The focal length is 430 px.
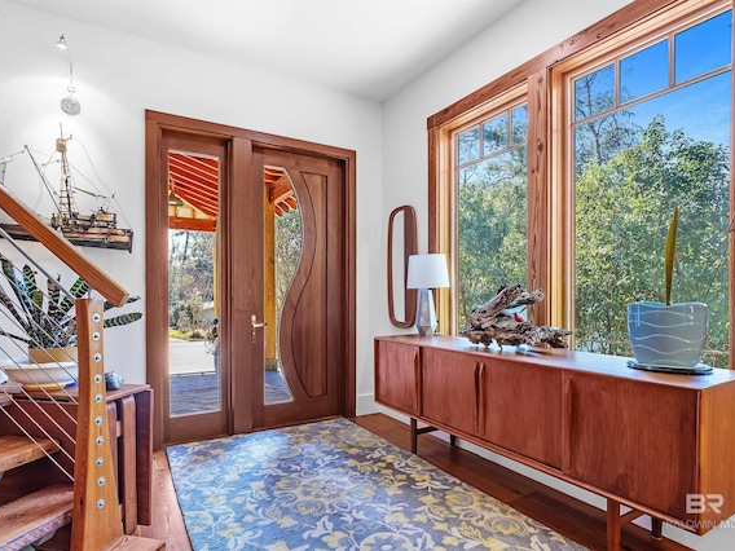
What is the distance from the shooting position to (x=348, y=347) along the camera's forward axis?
4.09 metres

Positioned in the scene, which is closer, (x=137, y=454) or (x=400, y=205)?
(x=137, y=454)

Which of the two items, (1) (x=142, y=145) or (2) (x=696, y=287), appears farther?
(1) (x=142, y=145)

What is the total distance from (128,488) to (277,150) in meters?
2.80

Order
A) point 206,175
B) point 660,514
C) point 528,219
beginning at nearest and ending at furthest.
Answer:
point 660,514
point 528,219
point 206,175

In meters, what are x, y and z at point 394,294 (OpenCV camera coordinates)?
(0.24, 0.17, 4.01)

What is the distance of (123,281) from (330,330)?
1.79m

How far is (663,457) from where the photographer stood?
163 cm

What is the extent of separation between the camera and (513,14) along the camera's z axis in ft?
9.42

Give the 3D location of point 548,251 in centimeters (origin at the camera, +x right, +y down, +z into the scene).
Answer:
(111, -15, 268)

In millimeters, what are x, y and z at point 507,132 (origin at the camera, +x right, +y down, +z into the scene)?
(998, -1017, 3106)

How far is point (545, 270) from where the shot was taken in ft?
8.83

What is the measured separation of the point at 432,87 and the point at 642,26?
5.39 feet

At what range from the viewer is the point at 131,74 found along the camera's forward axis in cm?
313

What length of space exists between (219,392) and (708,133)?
3.58m

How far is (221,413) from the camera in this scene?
3533mm

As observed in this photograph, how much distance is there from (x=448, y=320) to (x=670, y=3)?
91.8 inches

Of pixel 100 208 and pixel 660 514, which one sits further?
pixel 100 208

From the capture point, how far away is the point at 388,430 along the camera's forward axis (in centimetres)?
365

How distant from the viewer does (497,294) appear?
283cm

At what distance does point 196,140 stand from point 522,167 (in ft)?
8.24

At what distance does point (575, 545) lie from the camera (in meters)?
2.00

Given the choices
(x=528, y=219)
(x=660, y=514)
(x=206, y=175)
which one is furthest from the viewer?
(x=206, y=175)
